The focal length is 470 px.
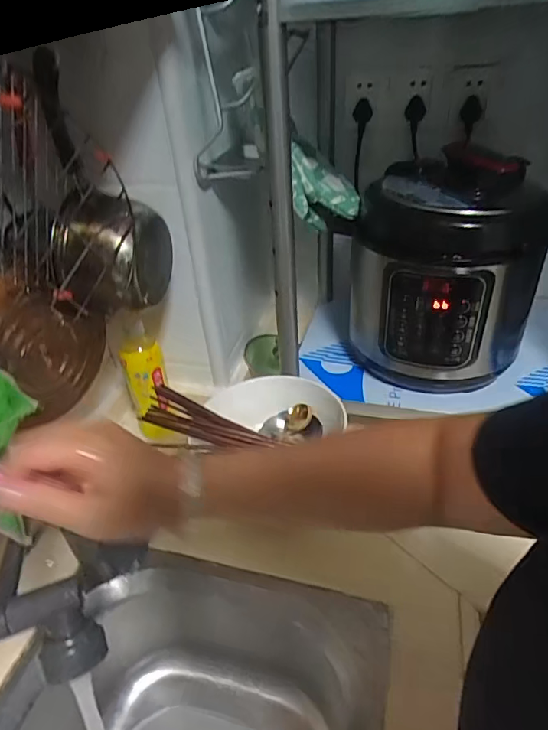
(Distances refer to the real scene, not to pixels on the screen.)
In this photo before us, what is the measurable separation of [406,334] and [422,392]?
13.2 centimetres

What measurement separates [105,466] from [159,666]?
0.542 meters

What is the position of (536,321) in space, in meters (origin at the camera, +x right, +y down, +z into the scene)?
(0.504, -0.084, 0.895)

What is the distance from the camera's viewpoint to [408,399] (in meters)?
0.757

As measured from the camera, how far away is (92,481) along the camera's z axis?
0.902 feet

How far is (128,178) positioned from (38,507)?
1.721ft

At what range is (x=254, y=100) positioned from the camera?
0.618m

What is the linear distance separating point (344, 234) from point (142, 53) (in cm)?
34.8

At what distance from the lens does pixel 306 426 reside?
0.657 meters

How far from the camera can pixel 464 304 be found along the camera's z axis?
1.998ft

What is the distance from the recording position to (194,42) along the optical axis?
0.549m

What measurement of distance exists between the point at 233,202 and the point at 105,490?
21.55 inches

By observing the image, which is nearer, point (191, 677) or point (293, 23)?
point (293, 23)

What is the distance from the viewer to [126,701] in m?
0.646

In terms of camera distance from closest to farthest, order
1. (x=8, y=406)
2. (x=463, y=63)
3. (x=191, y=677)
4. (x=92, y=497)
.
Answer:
(x=92, y=497) < (x=8, y=406) < (x=191, y=677) < (x=463, y=63)

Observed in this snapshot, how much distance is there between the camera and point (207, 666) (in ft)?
2.236

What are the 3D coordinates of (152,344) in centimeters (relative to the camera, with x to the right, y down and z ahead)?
(-19.1, -3.2, 73.7)

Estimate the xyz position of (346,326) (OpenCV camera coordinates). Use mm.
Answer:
(148, -79, 958)

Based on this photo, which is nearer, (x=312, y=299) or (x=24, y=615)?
(x=24, y=615)

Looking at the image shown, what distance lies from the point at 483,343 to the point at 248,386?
0.348 metres

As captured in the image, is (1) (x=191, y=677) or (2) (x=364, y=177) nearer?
(1) (x=191, y=677)

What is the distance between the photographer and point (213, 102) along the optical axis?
59.4 cm

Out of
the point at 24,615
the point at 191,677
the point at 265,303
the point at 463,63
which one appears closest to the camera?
the point at 24,615
